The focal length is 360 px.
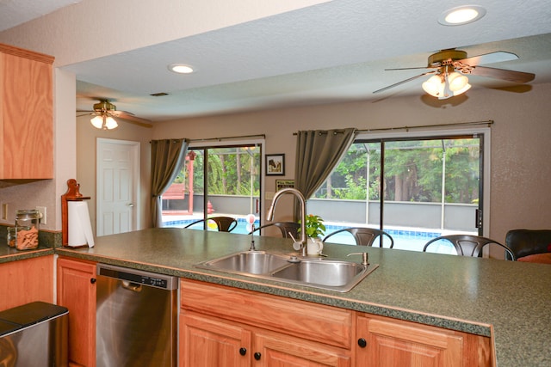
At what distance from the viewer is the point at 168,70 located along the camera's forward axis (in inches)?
89.9

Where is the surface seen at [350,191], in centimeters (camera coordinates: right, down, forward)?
(102, 11, 486)

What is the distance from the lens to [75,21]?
7.29 feet

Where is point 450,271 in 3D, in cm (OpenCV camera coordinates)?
(91, 46, 186)

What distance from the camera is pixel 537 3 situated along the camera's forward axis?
1355 millimetres

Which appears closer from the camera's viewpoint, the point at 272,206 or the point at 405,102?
the point at 272,206

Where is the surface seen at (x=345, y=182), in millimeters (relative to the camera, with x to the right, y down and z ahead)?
(958, -12, 4895)

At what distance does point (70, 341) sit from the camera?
7.48 feet

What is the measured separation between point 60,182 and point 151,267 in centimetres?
97

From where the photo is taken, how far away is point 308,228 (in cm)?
217

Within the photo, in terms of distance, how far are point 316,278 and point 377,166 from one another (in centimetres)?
293

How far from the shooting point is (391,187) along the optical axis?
458cm

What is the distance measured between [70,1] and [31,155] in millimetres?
973

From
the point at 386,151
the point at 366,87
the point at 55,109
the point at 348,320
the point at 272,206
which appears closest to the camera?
the point at 348,320

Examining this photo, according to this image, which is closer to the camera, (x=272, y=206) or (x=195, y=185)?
(x=272, y=206)

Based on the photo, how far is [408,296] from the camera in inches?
57.2

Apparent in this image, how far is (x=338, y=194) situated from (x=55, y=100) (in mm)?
3559

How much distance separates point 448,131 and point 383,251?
7.98 ft

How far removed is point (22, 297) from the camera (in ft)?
7.30

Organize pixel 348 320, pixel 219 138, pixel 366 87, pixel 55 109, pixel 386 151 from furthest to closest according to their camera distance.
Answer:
pixel 219 138, pixel 386 151, pixel 366 87, pixel 55 109, pixel 348 320

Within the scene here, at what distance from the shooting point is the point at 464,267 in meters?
1.94

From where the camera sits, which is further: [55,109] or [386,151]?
[386,151]

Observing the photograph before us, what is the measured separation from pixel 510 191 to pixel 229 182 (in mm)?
3870
